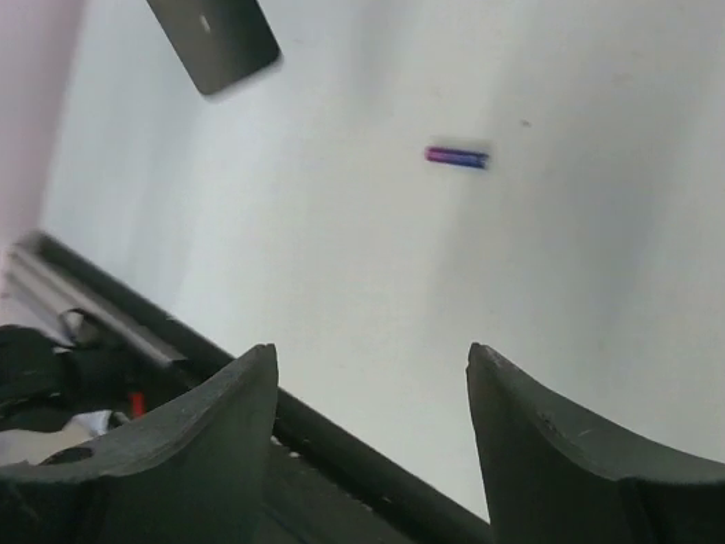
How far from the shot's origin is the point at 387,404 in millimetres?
388

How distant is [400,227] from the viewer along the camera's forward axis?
0.39 metres

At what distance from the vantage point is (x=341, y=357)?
414 millimetres

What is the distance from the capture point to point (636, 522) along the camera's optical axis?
5.2cm

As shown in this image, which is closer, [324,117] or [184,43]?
[184,43]

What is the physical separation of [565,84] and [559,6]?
5.0cm

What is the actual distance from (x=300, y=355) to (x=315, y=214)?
11.4 cm

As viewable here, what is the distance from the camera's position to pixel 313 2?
45.1 cm

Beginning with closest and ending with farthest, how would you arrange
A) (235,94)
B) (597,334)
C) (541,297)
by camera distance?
(597,334) < (541,297) < (235,94)

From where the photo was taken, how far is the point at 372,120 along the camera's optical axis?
410mm

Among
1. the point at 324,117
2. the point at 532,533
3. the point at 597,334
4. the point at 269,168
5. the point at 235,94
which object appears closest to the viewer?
the point at 532,533

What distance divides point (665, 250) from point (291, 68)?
326 millimetres

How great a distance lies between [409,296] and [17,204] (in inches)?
23.24

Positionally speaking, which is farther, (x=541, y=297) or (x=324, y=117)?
(x=324, y=117)

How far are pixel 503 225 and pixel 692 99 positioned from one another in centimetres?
12.3

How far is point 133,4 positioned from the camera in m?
0.60

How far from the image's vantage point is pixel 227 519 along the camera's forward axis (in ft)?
0.33

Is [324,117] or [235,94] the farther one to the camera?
[235,94]

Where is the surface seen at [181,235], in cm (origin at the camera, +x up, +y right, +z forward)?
(3.5, -17.7, 53.4)

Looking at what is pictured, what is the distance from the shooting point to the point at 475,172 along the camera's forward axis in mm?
359

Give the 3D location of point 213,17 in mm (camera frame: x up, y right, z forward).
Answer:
(97, -57, 210)

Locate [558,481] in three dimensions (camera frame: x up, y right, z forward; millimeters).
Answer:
(-30, 28, 74)
